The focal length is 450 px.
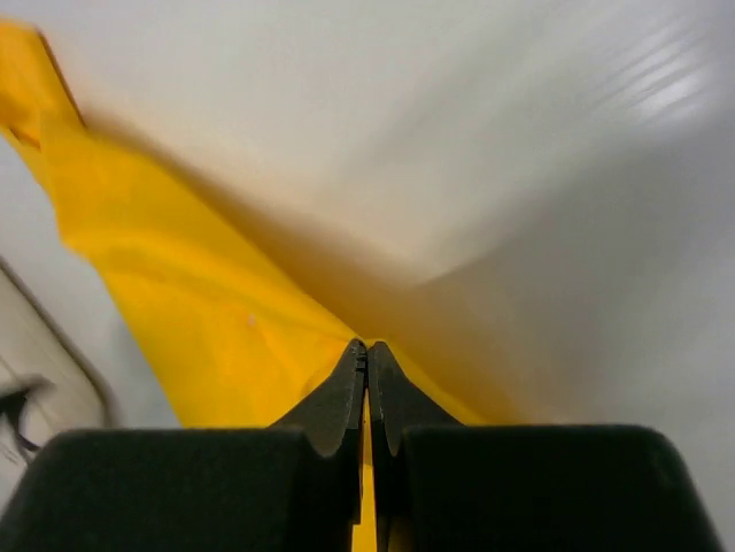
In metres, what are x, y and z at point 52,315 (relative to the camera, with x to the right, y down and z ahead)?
(-0.352, 0.040, 0.489)

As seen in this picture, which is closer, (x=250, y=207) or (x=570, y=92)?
(x=570, y=92)

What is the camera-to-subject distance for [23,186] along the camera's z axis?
39.7 cm

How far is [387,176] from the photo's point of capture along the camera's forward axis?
0.589 feet

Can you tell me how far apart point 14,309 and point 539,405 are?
1.767ft

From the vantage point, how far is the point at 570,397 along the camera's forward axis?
171mm

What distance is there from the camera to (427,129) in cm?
16.2

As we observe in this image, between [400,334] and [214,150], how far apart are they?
13.4cm

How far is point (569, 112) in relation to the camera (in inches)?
5.31

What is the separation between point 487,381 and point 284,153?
135 millimetres

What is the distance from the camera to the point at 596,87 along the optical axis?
0.129 m

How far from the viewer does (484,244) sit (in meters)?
0.167

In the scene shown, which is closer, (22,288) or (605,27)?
(605,27)

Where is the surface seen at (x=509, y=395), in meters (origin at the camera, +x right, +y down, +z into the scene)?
(0.056, 0.048, 0.186)

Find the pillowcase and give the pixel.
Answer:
(195, 288)

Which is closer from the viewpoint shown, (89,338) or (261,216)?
(261,216)

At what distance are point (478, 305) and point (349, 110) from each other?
0.092 meters

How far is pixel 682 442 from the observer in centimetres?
15.3
